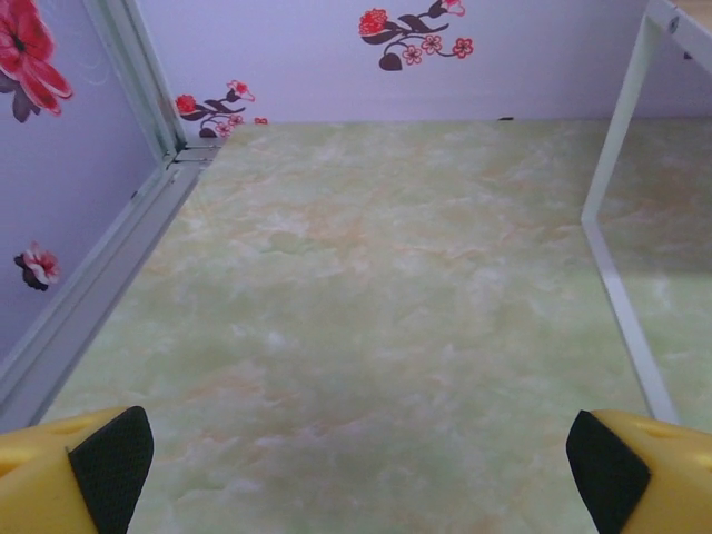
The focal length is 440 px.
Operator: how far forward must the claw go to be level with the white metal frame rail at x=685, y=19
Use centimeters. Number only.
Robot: 18.4
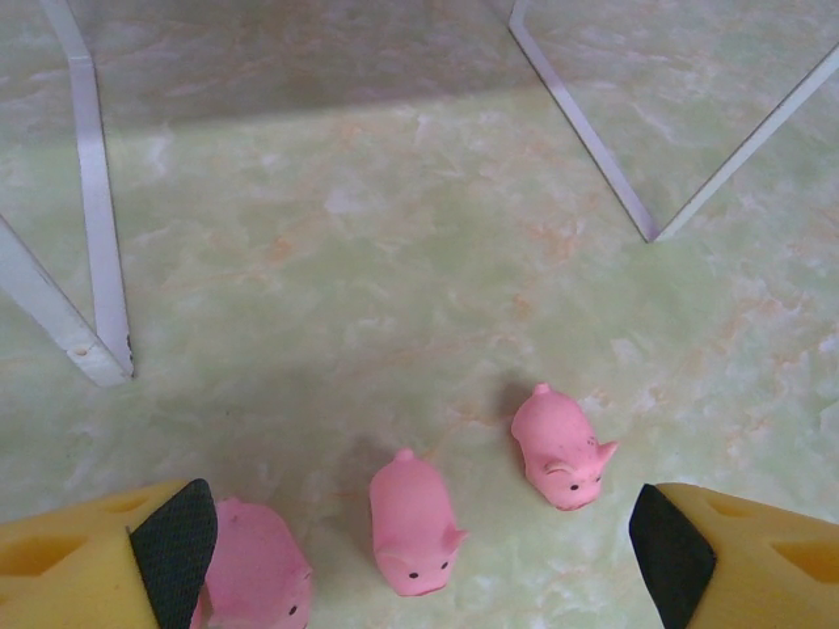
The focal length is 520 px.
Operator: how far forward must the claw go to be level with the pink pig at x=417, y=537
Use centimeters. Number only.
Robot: 4.7
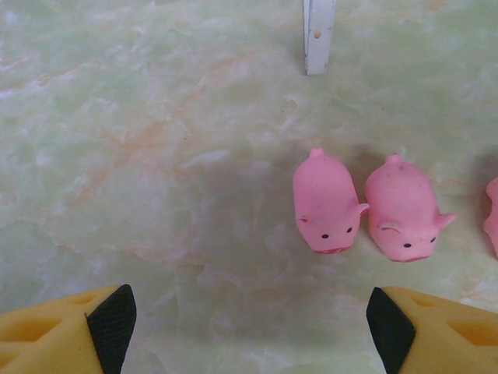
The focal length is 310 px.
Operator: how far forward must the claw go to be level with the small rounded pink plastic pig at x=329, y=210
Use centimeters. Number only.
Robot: 4.7
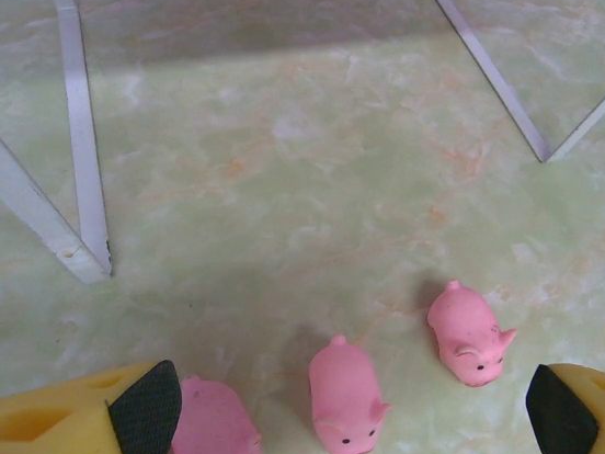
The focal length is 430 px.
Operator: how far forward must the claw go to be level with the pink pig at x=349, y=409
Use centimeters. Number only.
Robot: 4.7
